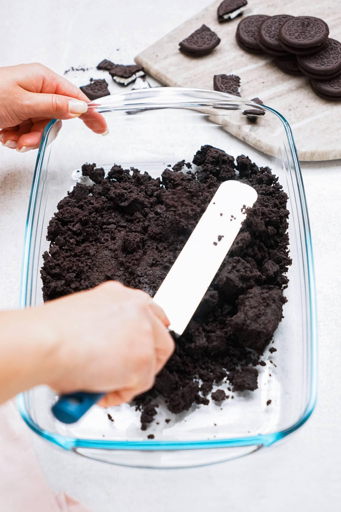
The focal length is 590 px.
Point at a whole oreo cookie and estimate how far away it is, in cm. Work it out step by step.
Pixel: (303, 35)
Edge pixels: (279, 38), (328, 31)
Size in the image = √((328 − 279)² + (38 − 31)²) = 49 px
True size ≈ 4.5 cm
Depth = focal length × true size ÷ size in the image = 590 × 4.5 ÷ 49 = 54.2 cm
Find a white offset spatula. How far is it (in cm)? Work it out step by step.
Pixel: (185, 274)
Edge pixels: (72, 422), (252, 188)
Size in the image = √((252 − 72)² + (422 − 188)²) = 295 px
True size ≈ 21.6 cm
Depth = focal length × true size ÷ size in the image = 590 × 21.6 ÷ 295 = 43.2 cm
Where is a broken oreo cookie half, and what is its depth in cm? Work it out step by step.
Pixel: (200, 42)
Edge pixels: (180, 50), (217, 35)
Size in the image = √((217 − 180)² + (50 − 35)²) = 40 px
True size ≈ 3.9 cm
Depth = focal length × true size ÷ size in the image = 590 × 3.9 ÷ 40 = 57.5 cm
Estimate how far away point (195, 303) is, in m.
0.419
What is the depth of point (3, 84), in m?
0.476
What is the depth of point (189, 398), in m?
0.407
